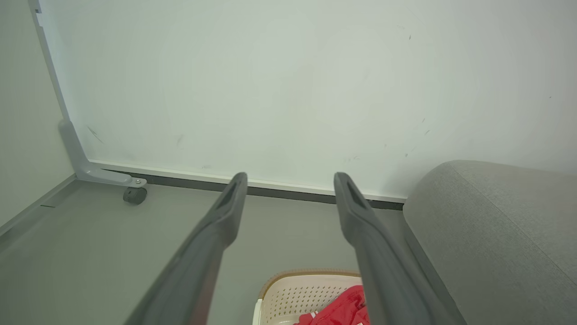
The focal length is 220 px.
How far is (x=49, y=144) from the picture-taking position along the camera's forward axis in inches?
20.66

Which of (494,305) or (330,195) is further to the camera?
(330,195)

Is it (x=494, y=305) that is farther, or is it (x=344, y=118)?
(x=344, y=118)

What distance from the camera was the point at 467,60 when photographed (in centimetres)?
59.2

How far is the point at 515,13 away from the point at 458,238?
60.8 centimetres

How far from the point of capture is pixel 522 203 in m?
0.45

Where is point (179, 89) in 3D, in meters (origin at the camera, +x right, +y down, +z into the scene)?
(-0.301, -0.231, 0.597)

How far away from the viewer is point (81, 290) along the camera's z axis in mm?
451

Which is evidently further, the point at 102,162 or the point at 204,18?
the point at 102,162

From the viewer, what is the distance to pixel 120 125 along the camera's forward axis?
0.64 metres

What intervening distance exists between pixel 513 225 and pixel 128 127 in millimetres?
994

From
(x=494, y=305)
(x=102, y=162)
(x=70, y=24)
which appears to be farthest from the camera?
(x=102, y=162)

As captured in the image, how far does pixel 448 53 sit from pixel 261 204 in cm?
72.1

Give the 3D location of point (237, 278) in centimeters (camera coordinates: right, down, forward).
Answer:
(-13.1, 26.7, 55.2)

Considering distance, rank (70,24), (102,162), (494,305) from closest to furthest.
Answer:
(494,305)
(70,24)
(102,162)

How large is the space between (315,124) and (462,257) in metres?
0.50

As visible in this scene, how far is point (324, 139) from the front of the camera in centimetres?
70.4

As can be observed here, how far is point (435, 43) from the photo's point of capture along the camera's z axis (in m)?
0.57

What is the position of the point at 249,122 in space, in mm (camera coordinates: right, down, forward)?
(-120, -150, 661)

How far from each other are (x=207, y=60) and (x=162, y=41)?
11.6 cm

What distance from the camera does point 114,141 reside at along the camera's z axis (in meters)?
0.67

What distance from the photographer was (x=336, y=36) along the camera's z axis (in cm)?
54.9

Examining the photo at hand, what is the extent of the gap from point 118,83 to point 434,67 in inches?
34.33
